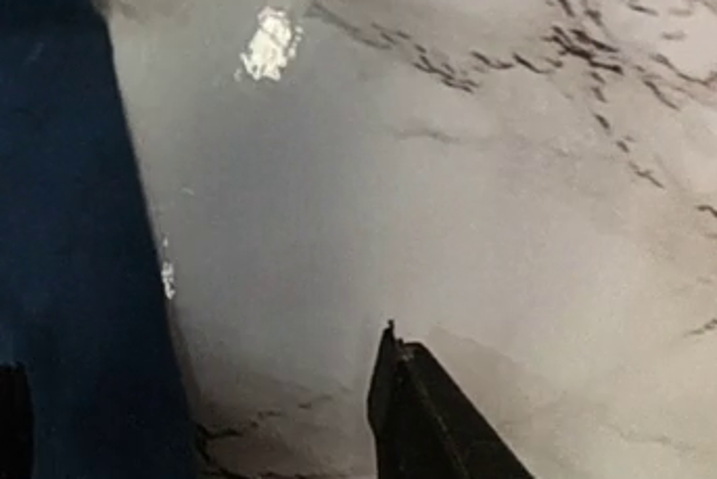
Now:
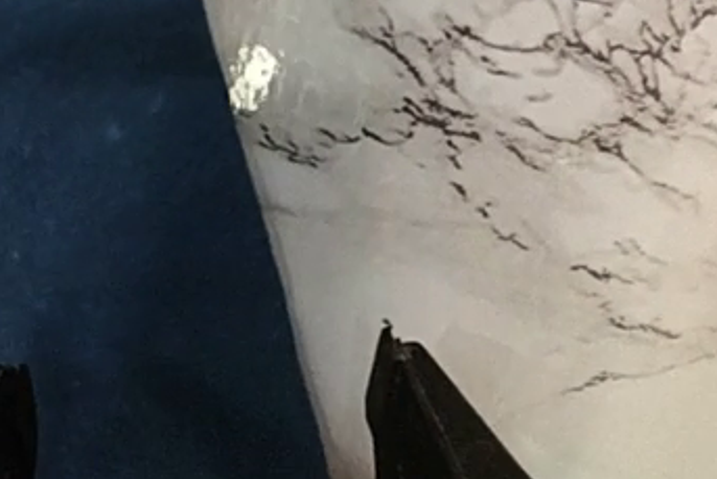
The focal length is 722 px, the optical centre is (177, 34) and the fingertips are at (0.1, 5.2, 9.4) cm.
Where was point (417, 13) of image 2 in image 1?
out of view
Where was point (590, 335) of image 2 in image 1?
[711, 277]
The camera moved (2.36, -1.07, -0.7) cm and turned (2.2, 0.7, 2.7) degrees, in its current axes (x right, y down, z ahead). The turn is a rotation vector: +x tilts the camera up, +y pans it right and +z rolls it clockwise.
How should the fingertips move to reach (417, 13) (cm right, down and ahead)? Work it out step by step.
Same point in image 1: out of view, so can't triangulate
Estimated depth ≈ 12.0 cm
Right of the camera = (x - centre x) · depth / focal length = (417 - 177) · 12.0 / 722 = 4.0 cm
Down from the camera = (y - centre y) · depth / focal length = (13 - 34) · 12.0 / 722 = -0.3 cm
Offset = (right, down, depth) - fingertips = (4.0, -0.3, 12.0) - (0.1, 5.2, 9.4) = (3.9, -5.5, 2.6) cm
Between the fingers? no
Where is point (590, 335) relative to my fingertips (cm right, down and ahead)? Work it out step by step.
Same point in image 1: (711, 277)
Lens distortion: too large to triangulate
Estimated depth ≈ 10.7 cm
Right of the camera ≈ 7.4 cm
Down from the camera ≈ 5.4 cm
Offset = (right, down, depth) - fingertips = (7.4, 5.4, 10.7) - (0.1, 5.2, 9.4) = (7.3, 0.2, 1.3) cm
Between the fingers? no
